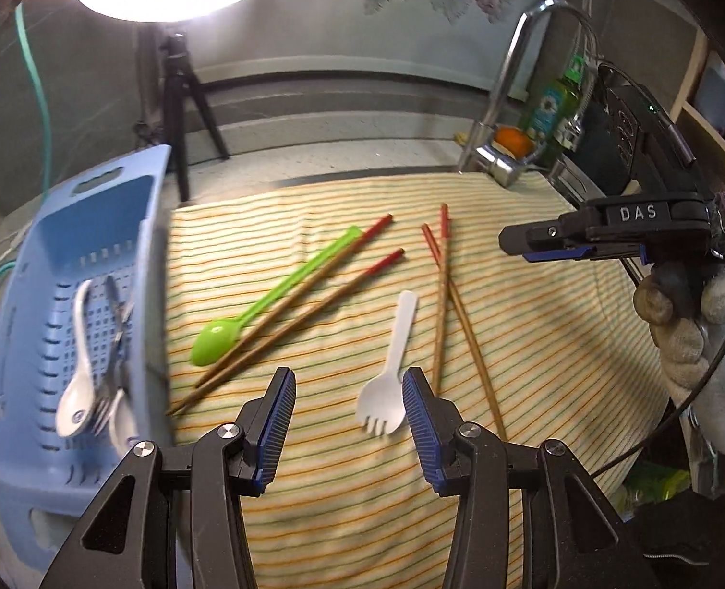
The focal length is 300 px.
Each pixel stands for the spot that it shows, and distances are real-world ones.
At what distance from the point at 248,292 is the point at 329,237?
8.4 centimetres

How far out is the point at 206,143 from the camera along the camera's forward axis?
1.105 feet

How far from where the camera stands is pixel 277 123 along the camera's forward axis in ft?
1.185

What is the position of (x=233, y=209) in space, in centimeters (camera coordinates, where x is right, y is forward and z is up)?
(-12.1, 25.1, 8.1)

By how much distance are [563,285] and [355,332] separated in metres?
0.228

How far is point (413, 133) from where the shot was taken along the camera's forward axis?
0.460 meters

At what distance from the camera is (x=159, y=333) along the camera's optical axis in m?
0.172

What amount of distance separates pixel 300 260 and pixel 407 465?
16.8cm

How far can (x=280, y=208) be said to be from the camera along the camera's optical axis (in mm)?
262

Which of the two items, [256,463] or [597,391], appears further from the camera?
[597,391]

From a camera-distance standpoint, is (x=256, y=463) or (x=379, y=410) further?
(x=379, y=410)

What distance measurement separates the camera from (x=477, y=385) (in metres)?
0.193

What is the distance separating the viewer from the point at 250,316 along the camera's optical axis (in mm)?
195

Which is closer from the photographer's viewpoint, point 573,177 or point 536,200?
point 536,200

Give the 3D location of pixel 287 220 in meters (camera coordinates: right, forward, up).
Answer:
(-0.067, 0.255, 0.067)

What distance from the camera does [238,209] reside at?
25.3 centimetres

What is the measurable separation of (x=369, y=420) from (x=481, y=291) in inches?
5.70

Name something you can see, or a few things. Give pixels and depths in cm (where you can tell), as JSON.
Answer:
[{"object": "white spork", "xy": [393, 373], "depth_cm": 18.9}, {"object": "striped cloth", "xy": [523, 325], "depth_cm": 22.6}, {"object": "blue basket", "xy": [29, 440]}]
